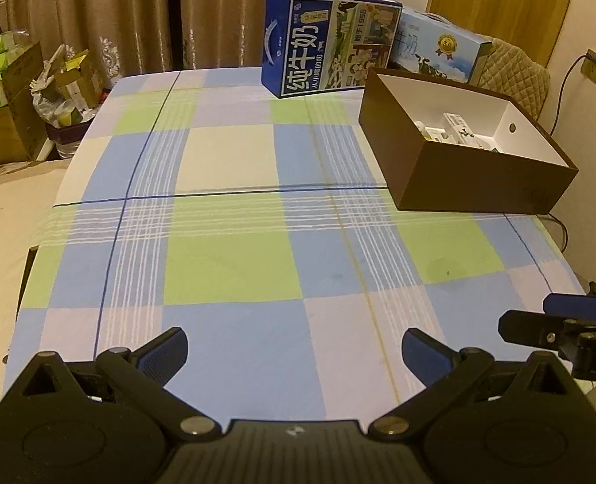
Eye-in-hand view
Between the spot at 383,129 and the spot at 210,38, the nearer to the camera turns out to be the spot at 383,129.
The depth of the spot at 243,247 is 38.9 cm.
The camera sees the spot at 465,378 at a depth of 7.5 cm.
Comparing how far the spot at 557,186 and the spot at 386,379 are from the camera, the nearer is the spot at 386,379.
The z-distance from the camera to the spot at 560,183 is 43.7 cm.
